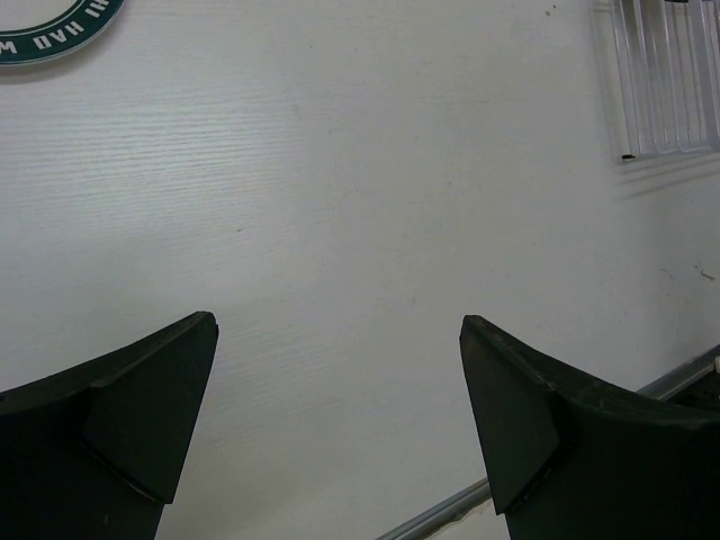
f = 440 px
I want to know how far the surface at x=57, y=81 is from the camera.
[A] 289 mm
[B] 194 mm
A

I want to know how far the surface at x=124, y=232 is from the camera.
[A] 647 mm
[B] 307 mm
B

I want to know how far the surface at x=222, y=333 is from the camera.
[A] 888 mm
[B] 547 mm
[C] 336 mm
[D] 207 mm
C

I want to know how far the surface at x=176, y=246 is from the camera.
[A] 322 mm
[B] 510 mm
A

